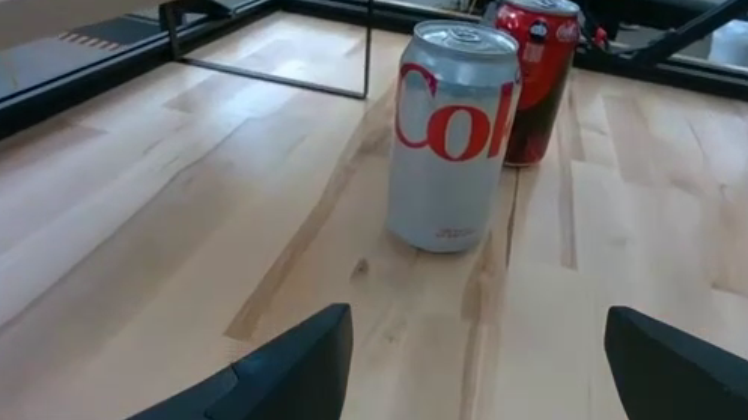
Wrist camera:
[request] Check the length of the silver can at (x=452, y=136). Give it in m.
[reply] 0.129 m
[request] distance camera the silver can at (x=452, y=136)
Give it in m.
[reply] 0.250 m
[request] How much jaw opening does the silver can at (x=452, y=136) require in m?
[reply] 0.059 m
